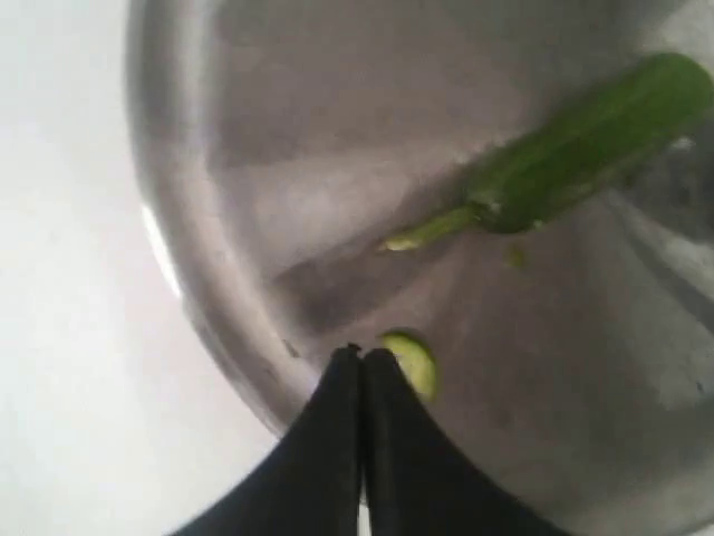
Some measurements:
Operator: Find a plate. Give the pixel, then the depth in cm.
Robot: (335, 134), 17.5 cm
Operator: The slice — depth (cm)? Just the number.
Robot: 17.5
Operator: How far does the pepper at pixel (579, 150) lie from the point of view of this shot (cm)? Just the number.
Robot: 17.0
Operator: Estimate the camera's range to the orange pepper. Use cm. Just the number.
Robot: not visible
